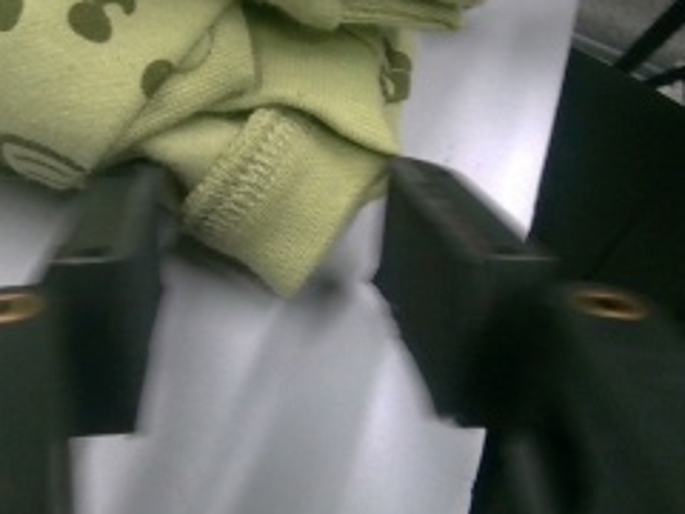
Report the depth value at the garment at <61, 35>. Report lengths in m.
0.079 m.

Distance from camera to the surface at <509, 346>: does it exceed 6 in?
Nope.

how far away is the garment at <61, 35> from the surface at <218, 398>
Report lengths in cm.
5.9 cm.

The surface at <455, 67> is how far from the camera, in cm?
15.0 cm.

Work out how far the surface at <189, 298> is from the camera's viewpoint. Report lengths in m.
0.101 m.

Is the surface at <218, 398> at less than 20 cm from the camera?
Yep.

